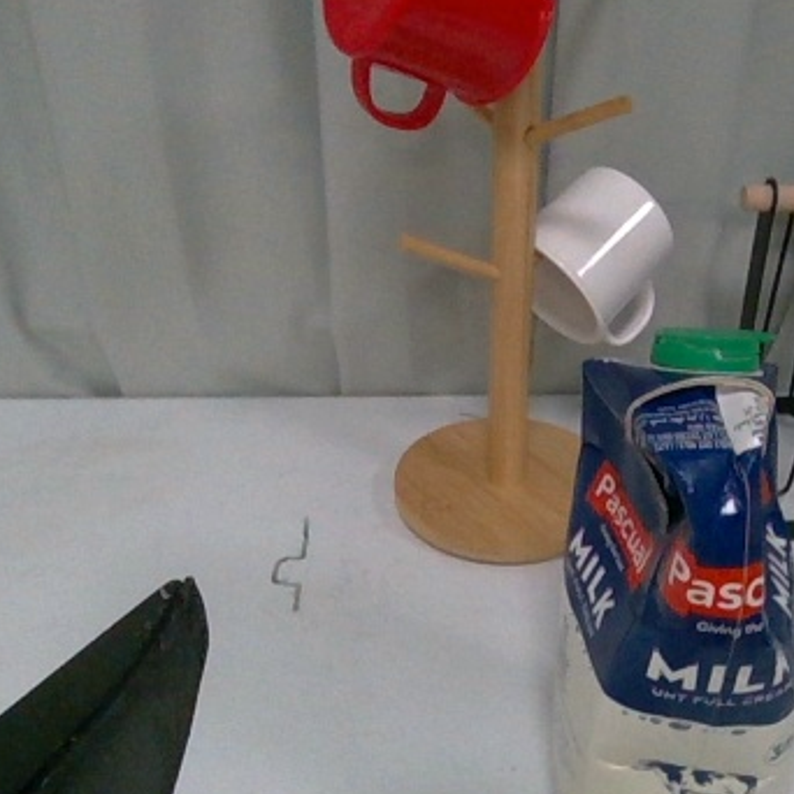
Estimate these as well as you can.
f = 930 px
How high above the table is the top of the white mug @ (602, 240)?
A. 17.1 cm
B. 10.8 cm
A.
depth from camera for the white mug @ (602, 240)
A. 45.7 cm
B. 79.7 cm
A.
